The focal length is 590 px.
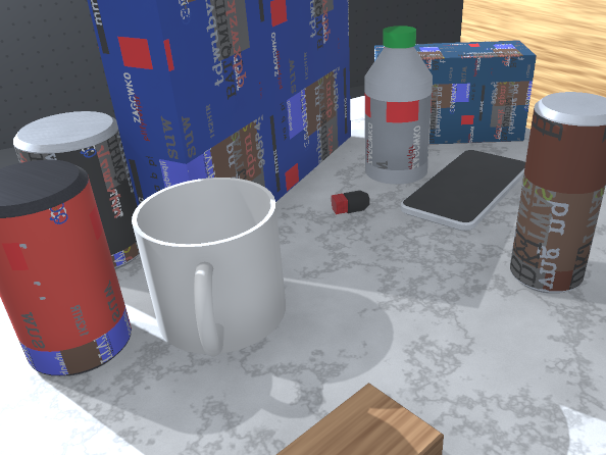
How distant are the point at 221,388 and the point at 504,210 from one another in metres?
0.304

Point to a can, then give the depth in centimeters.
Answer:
(563, 189), 37.2 centimeters

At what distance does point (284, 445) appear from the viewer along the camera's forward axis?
0.321 meters

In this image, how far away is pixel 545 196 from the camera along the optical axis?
381mm

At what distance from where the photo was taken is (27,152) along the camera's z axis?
425 millimetres

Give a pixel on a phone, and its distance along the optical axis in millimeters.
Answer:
(464, 190), 543 millimeters

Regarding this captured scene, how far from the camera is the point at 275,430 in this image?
330 mm

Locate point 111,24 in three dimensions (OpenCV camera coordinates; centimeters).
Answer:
(-12.6, -13.3, 40.4)

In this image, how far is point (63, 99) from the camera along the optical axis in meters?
2.668

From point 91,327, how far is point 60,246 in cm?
6.0

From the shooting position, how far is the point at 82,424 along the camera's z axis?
344 millimetres

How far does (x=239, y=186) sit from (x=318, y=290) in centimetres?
9.6

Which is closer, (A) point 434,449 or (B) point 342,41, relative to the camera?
(A) point 434,449

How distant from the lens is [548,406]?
32.9 cm

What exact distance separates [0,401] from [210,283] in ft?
0.500

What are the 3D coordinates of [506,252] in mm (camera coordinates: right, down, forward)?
(164, 20, 466)

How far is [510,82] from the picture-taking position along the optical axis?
2.030ft

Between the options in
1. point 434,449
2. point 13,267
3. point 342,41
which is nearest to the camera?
point 434,449
